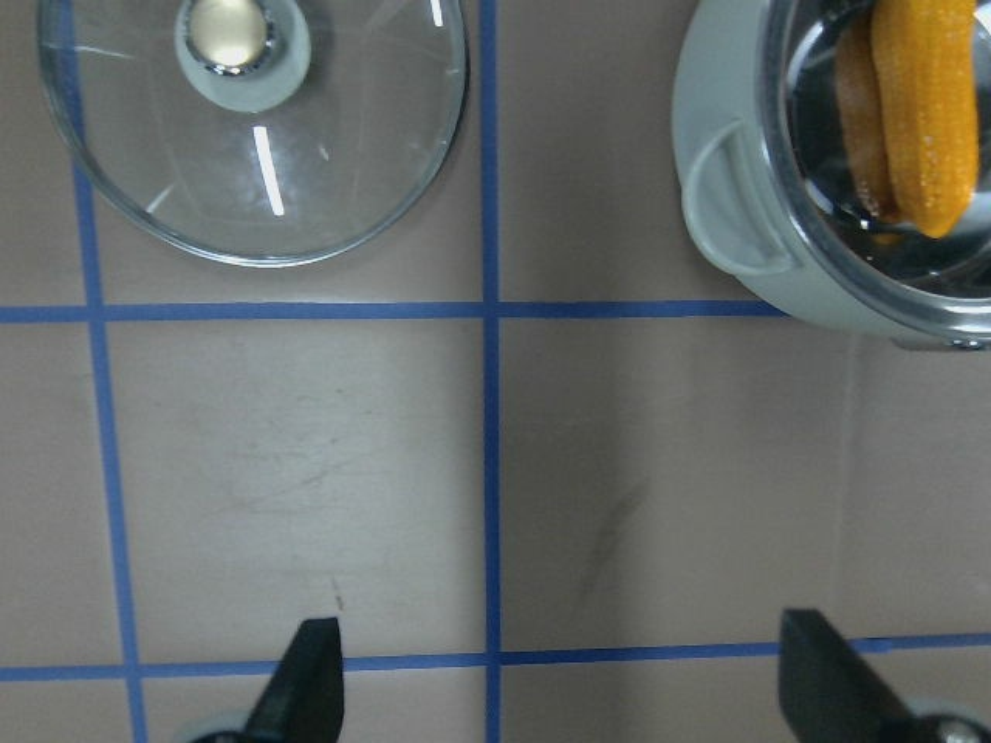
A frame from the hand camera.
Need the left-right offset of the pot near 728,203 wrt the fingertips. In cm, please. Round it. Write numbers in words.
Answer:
Right by ten centimetres.
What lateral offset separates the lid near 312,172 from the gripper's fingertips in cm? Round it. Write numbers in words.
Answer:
Left by thirteen centimetres.
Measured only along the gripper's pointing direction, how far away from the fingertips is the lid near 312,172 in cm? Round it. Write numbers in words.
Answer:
Twenty-nine centimetres.
